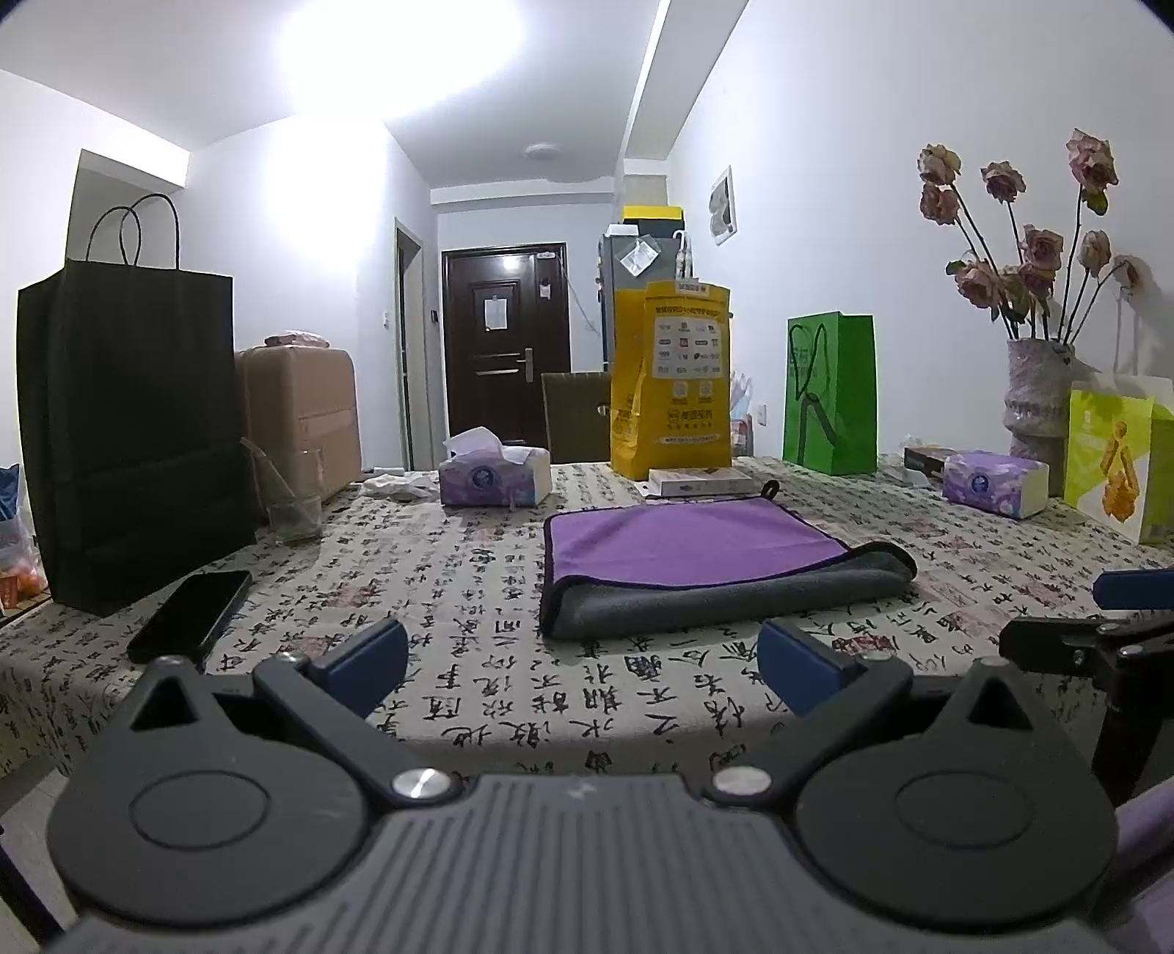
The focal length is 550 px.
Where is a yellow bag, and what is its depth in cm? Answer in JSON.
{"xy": [670, 369], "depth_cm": 79.4}
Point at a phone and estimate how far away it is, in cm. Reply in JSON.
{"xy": [193, 617], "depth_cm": 34.1}
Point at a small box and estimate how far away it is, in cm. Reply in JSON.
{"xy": [1004, 485], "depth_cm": 53.3}
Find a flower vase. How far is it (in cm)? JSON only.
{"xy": [1041, 369], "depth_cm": 58.4}
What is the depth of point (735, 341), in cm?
253.8
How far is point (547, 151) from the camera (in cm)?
371.4
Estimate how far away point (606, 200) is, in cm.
453.7
